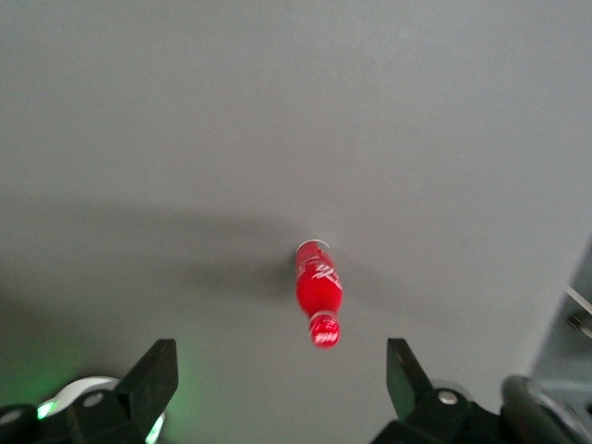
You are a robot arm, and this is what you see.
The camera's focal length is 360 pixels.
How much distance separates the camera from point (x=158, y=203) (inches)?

18.6 in.

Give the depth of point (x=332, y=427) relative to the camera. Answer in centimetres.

60.5 cm.

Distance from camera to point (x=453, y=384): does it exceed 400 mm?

Yes.

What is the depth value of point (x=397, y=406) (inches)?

4.7 in.

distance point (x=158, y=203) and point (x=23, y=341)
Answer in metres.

0.306 m.

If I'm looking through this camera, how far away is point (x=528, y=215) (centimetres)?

50.6 cm.

